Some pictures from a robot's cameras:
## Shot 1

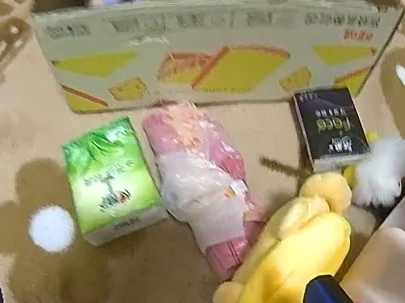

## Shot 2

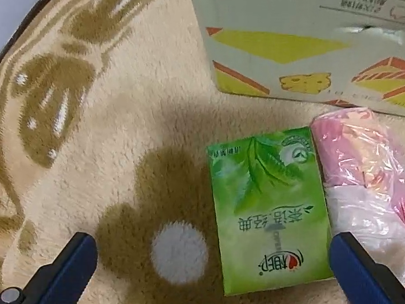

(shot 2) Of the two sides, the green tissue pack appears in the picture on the right.
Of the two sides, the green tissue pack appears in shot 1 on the left.
